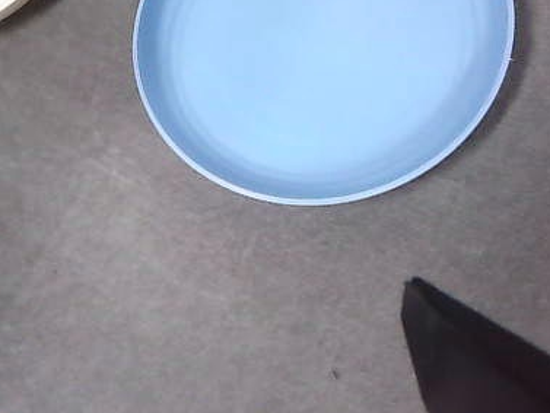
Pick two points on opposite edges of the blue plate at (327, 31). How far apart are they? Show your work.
Actual span: about 20.0 cm
Edges: (133, 34), (514, 34)
Span in the image = 514 - 133 = 381 px
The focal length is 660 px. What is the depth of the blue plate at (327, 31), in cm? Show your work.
Distance = focal length * actual span / span in the image = 660 * 20.0 / 381 = 34.6 cm
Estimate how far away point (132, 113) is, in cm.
39.0
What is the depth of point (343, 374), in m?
0.318
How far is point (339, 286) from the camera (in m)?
0.331
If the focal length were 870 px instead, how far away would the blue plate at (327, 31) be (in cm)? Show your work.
Distance = focal length * actual span / span in the image = 870 * 20.0 / 381 = 45.7 cm
